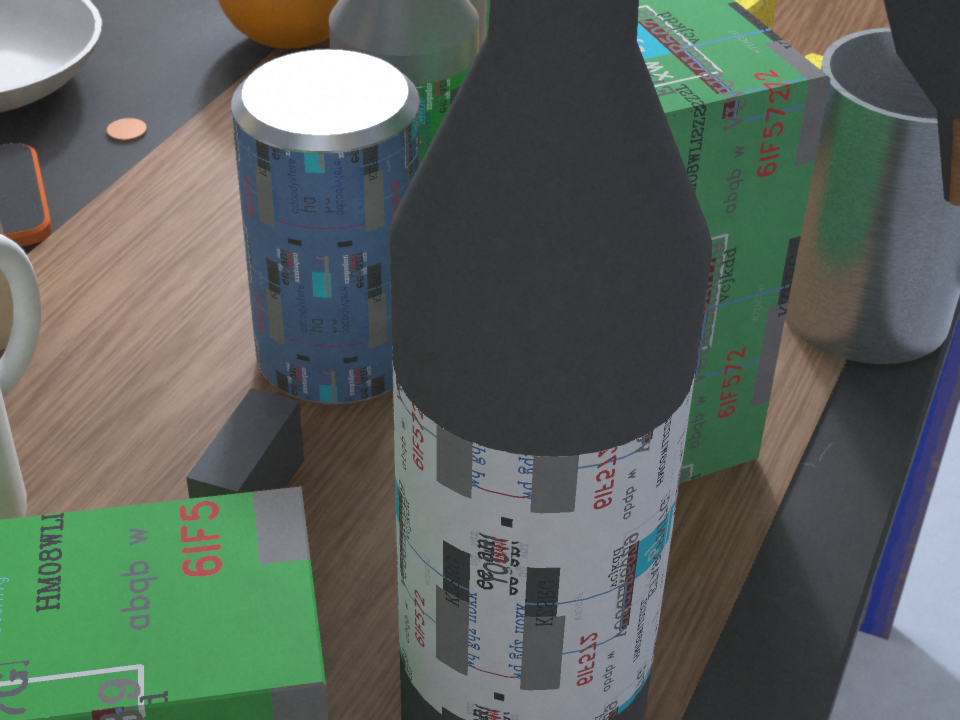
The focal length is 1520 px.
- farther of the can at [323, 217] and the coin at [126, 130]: the coin
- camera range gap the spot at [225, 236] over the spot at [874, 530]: 13 cm
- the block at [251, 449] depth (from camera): 53 cm
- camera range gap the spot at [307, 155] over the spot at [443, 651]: 10 cm
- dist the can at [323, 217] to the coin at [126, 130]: 25 cm
